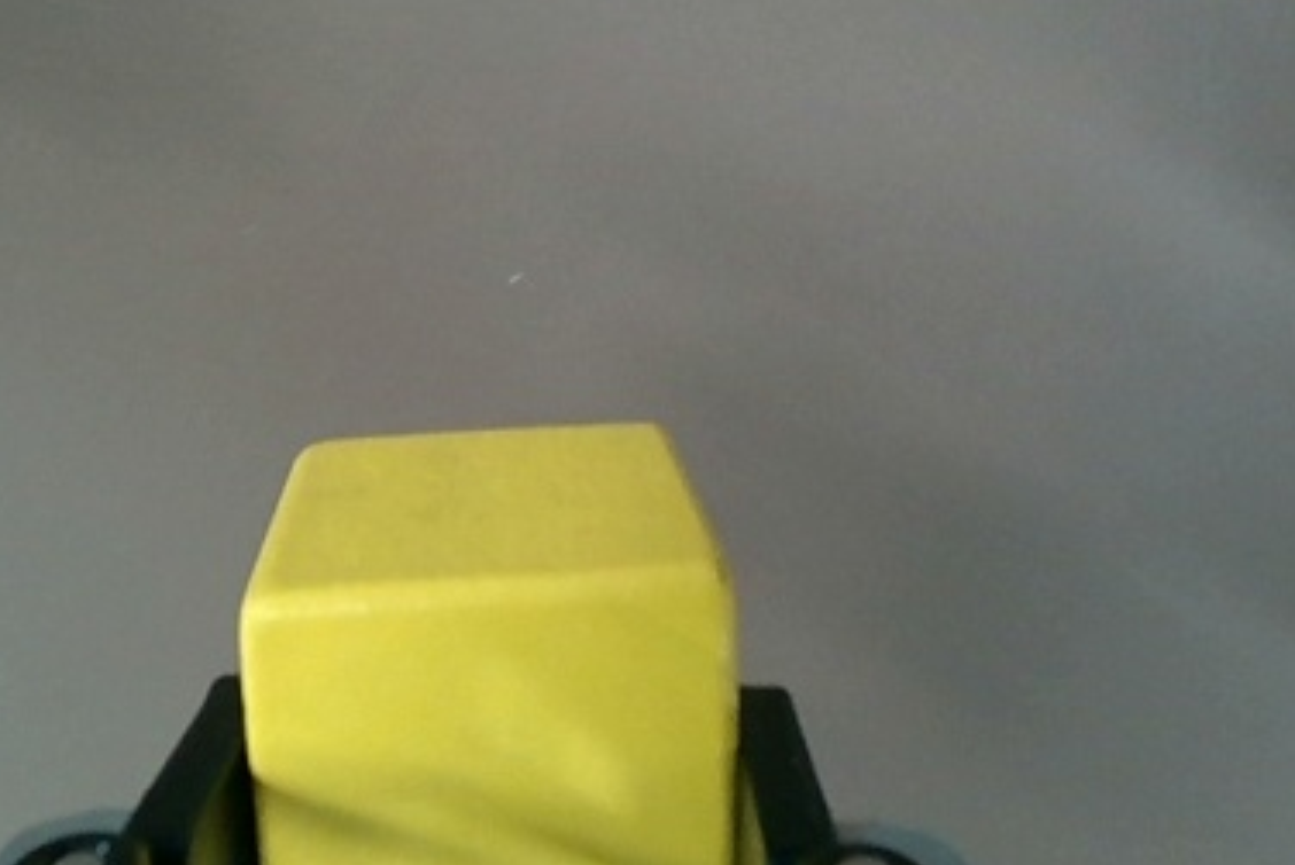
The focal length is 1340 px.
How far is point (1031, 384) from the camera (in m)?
0.404
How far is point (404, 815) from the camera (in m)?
0.144
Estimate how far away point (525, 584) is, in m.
0.143
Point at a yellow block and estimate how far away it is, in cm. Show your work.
Pixel: (490, 618)
Edges: (248, 741), (735, 696)
Size in the image = sqrt((735 - 248)^2 + (741 - 696)^2) = 489 px
Actual size: about 5.2 cm
Distance from the camera = focal length * actual size / size in the image = 1340 * 5.2 / 489 = 14.2 cm
